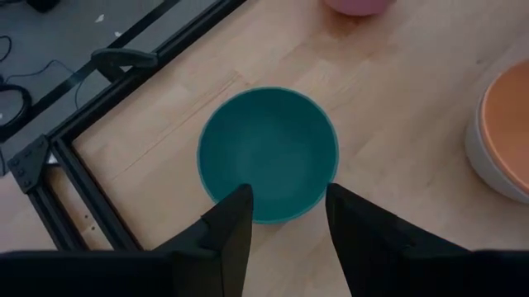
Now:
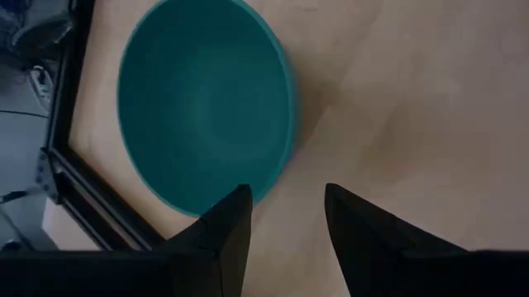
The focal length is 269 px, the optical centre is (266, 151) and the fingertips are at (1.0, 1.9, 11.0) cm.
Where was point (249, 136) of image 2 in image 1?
[275, 186]
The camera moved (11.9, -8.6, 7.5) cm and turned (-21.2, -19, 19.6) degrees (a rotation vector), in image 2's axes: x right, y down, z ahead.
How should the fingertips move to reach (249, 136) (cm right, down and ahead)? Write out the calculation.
Match in image 1: (275, 186)
Lens distortion: small
With the camera's turn undone = (275, 186) rotated by (21.2, 19, -19.6) degrees = (364, 63)
Shift in x = 364 - 249 = 115 px
Pixels from centre = 364 - 266 = 98 px
Depth = (focal length · move right - pixels from centre · move ahead) / shift = (269 · 11.9 - 98 · 7.5) / 115 = (3201.1 - 735) / 115 = 2466.1 / 115 = 21.4 cm
Right of the camera = (x - centre x) · depth / focal length = (249 - 266) · 21.4 / 269 = -1.4 cm
Down from the camera = (y - centre y) · depth / focal length = (136 - 151) · 21.4 / 269 = -1.2 cm
Offset = (right, down, depth) - fingertips = (-1.4, -1.2, 21.4) - (1.0, 1.9, 11.0) = (-2.4, -3.1, 10.4) cm
Would the fingertips close on that exact spot? no
